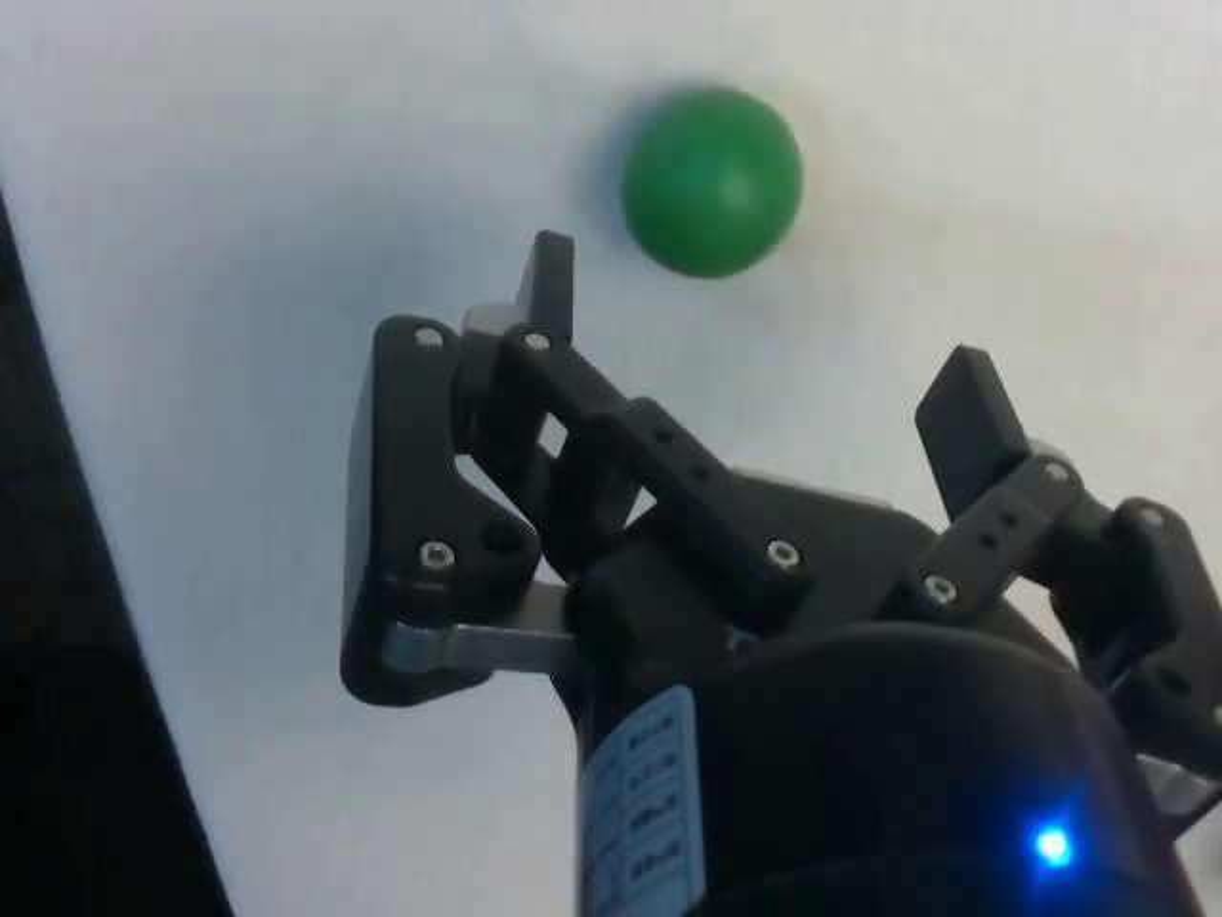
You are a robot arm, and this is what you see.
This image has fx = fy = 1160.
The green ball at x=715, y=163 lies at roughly 26.0 cm from the camera.
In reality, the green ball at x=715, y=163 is 4.0 cm wide.
